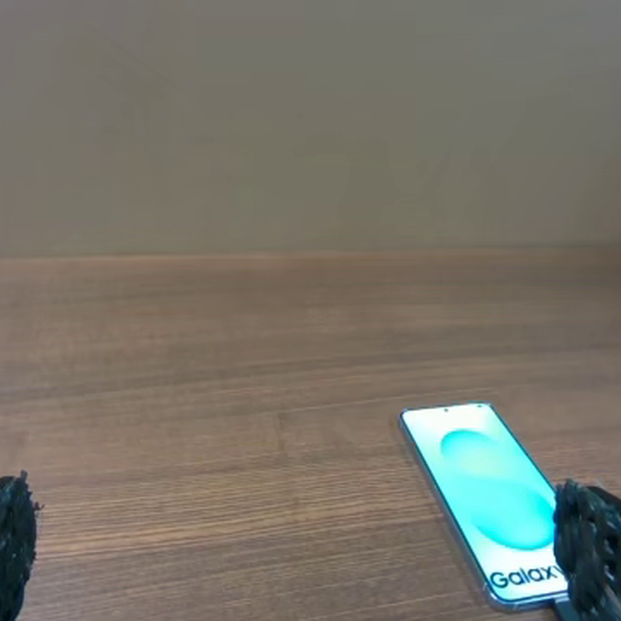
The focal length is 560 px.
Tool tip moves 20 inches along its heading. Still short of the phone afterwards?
no
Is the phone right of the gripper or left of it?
right
